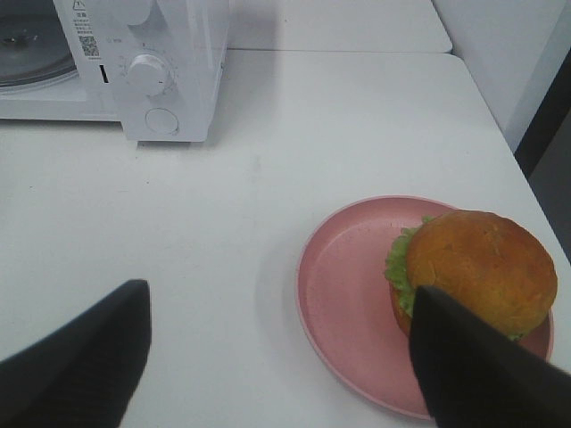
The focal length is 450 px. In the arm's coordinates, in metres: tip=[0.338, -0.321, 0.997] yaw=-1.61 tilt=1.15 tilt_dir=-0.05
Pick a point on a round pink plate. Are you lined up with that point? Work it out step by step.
Round pink plate: pixel (343, 304)
Spot straight below the gripper: below the image
Error right in the image ≈ 0.057 m
Error up in the image ≈ 0.150 m
Image right, in the arm's axes = (cos(yaw), sin(yaw)) = (cos(-1.61), sin(-1.61)) = (-0.039, -0.999)
Image up, in the arm's axes = (-sin(yaw), cos(yaw)) = (0.999, -0.039)
Move = error right * image right + error up * image up = 0.057 * (-0.039, -0.999) + 0.150 * (0.999, -0.039) = (0.148, -0.063) m
Target = tip + move = (0.338, -0.321) + (0.148, -0.063) = (0.486, -0.384) m
Distance to move = sqrt(0.148^2 + (-0.063)^2) = 0.161 m
Lined up (within 0.02 m)? 0.161 >= 0.02, so no
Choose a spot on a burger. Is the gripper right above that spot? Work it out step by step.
Burger: pixel (482, 268)
Spot straight below the gripper: below the image
Error right in the image ≈ 0.136 m
Error up in the image ≈ 0.123 m
Image right, in the arm's axes = (cos(yaw), sin(yaw)) = (cos(-1.61), sin(-1.61)) = (-0.039, -0.999)
Image up, in the arm's axes = (-sin(yaw), cos(yaw)) = (0.999, -0.039)
Move = error right * image right + error up * image up = 0.136 * (-0.039, -0.999) + 0.123 * (0.999, -0.039) = (0.118, -0.141) m
Target = tip + move = (0.338, -0.321) + (0.118, -0.141) = (0.456, -0.462) m
Distance to move = sqrt(0.118^2 + (-0.141)^2) = 0.184 m
Lined up (within 0.02 m)? 0.184 >= 0.02, so no
